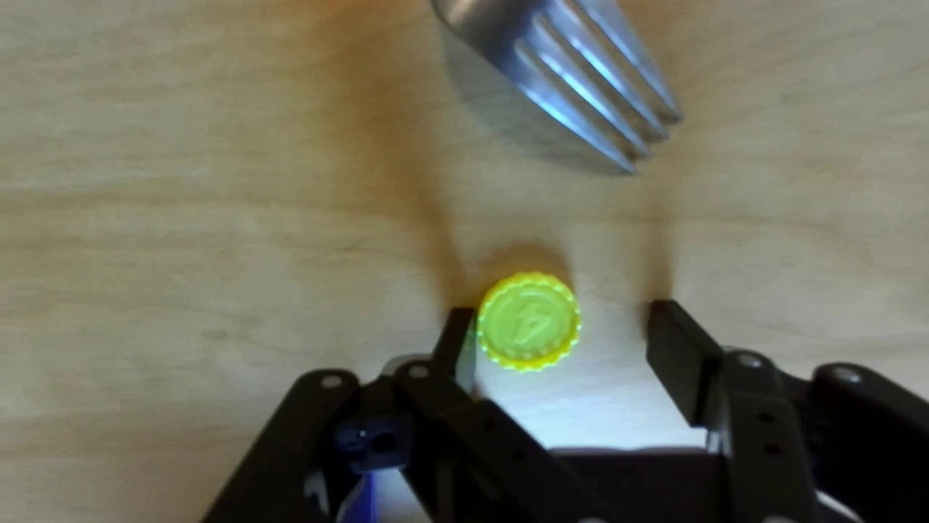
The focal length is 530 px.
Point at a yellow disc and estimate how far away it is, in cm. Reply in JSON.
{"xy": [528, 320], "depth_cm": 15.8}
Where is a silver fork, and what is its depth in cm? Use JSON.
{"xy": [573, 68], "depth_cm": 12.4}
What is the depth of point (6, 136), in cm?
13.3
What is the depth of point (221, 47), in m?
0.128
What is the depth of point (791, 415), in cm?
9.6
